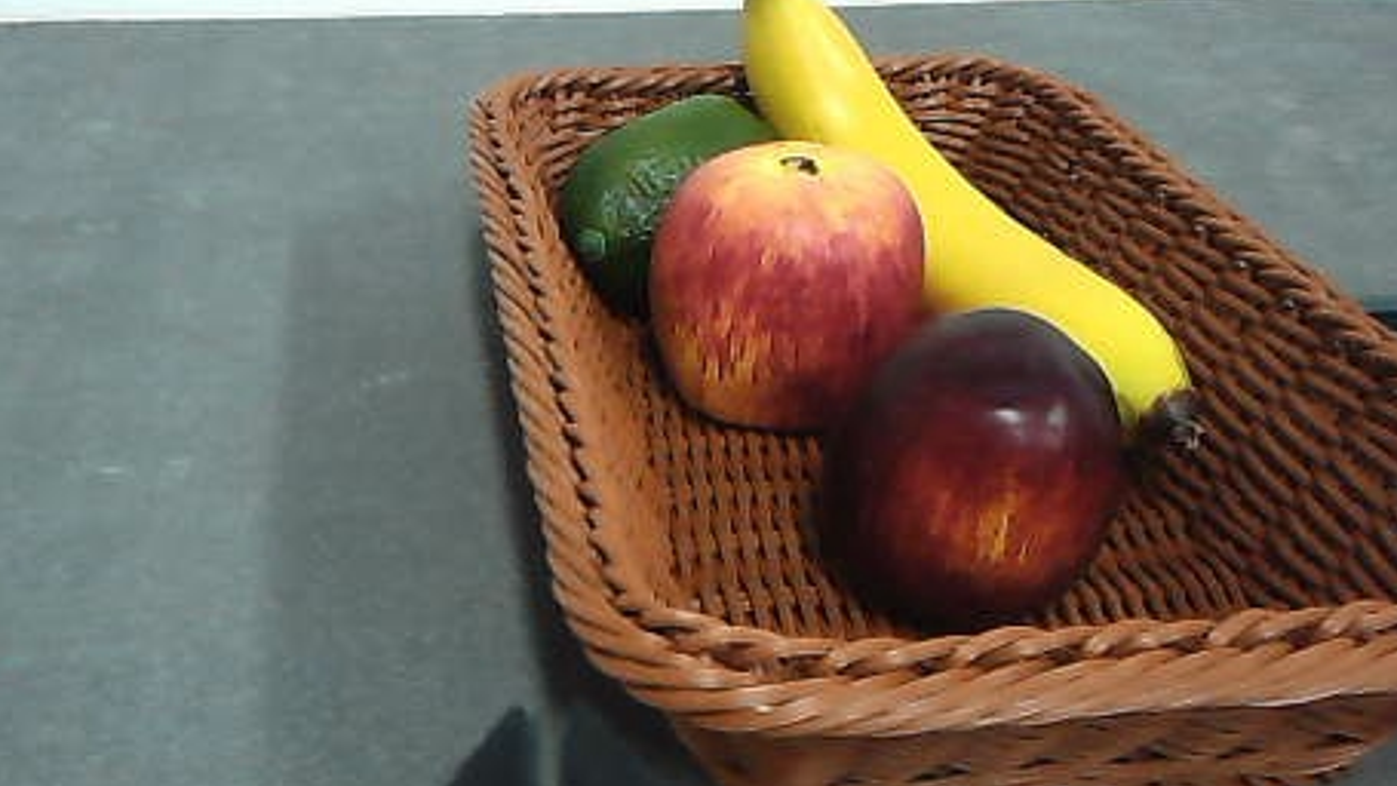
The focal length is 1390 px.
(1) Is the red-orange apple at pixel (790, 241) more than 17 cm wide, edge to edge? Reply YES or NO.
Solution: NO
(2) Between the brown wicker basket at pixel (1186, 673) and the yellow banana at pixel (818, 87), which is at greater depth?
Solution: yellow banana
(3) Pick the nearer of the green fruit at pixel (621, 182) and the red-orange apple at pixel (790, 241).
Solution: red-orange apple
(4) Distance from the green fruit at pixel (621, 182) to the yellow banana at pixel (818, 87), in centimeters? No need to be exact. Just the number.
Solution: 7
